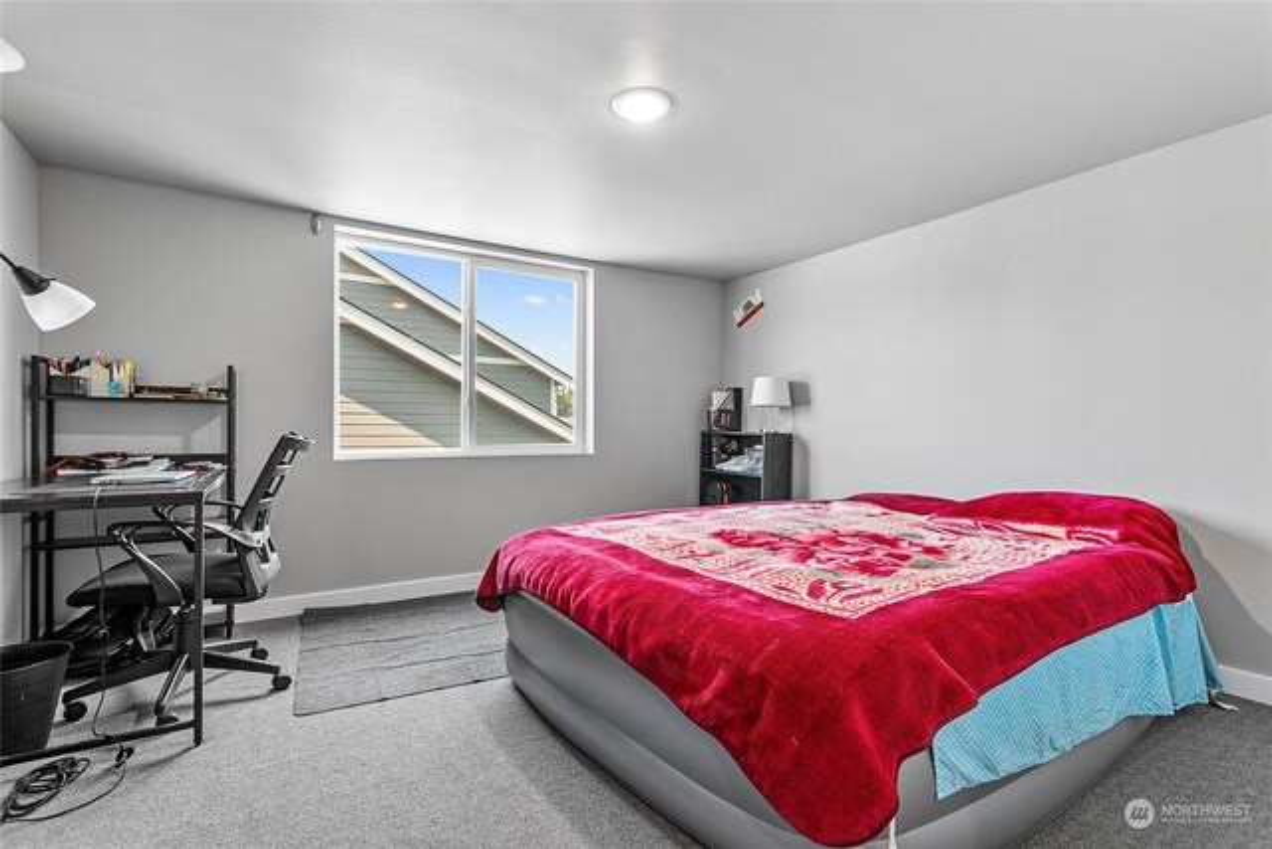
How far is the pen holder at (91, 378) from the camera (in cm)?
305.3
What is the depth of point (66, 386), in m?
2.977
